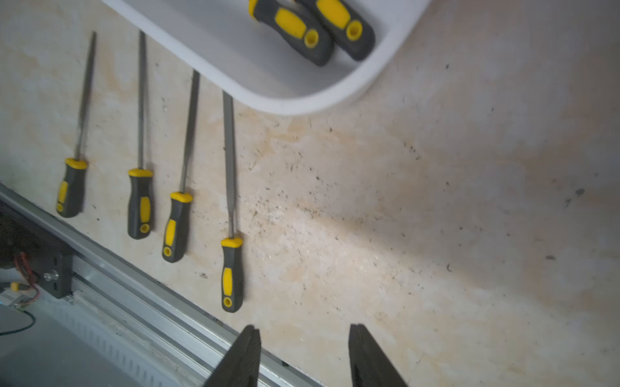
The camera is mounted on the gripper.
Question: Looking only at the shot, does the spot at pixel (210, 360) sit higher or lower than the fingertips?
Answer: lower

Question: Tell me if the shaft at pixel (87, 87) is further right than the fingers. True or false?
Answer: false

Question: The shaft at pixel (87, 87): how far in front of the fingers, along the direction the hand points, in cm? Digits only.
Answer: 16.5

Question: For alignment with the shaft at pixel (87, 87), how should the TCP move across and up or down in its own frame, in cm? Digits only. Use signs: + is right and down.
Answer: -21.0, -8.6

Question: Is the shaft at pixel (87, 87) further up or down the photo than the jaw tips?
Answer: up

